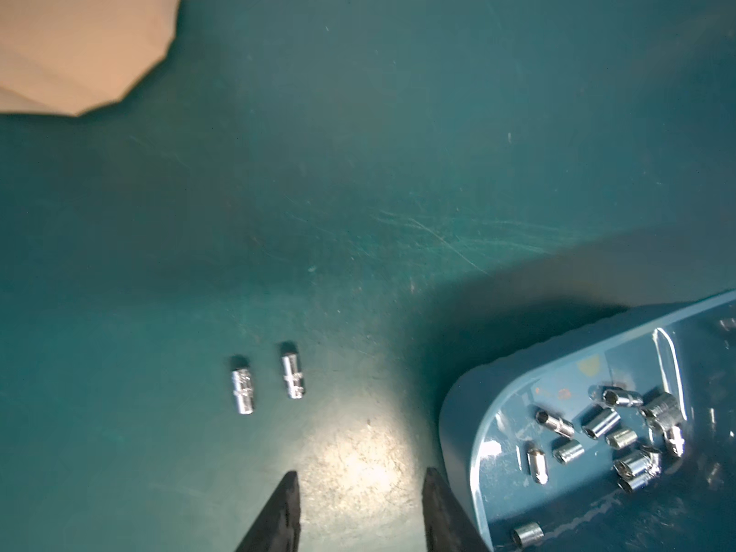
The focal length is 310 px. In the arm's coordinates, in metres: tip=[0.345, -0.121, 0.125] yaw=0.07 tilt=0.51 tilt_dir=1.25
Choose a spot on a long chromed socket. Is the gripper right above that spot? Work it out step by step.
Long chromed socket: pixel (561, 426)
Spot straight below the gripper: (328, 369)
Error right in the image: about 0.176 m
Error up in the image: about -0.048 m
Image right, in the arm's axes = (cos(yaw), sin(yaw)) = (cos(0.07), sin(0.07)) = (0.998, 0.070)
Image up, in the arm's axes = (-sin(yaw), cos(yaw)) = (-0.070, 0.998)
Move = error right * image right + error up * image up = 0.176 * (0.998, 0.070) + (-0.048) * (-0.070, 0.998) = (0.179, -0.036) m
Target = tip + move = (0.345, -0.121) + (0.179, -0.036) = (0.524, -0.157) m
Length of the move = sqrt(0.179^2 + (-0.036)^2) = 0.183 m
Lined up (within 0.02 m)? 0.183 >= 0.02, so no
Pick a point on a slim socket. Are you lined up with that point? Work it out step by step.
Slim socket: pixel (623, 438)
Spot straight below the gripper: (328, 369)
Error right in the image: about 0.234 m
Error up in the image: about -0.063 m
Image right, in the arm's axes = (cos(yaw), sin(yaw)) = (cos(0.07), sin(0.07)) = (0.998, 0.070)
Image up, in the arm's axes = (-sin(yaw), cos(yaw)) = (-0.070, 0.998)
Move = error right * image right + error up * image up = 0.234 * (0.998, 0.070) + (-0.063) * (-0.070, 0.998) = (0.238, -0.046) m
Target = tip + move = (0.345, -0.121) + (0.238, -0.046) = (0.583, -0.167) m
Length of the move = sqrt(0.238^2 + (-0.046)^2) = 0.242 m
Lined up (within 0.02 m)? 0.242 >= 0.02, so no
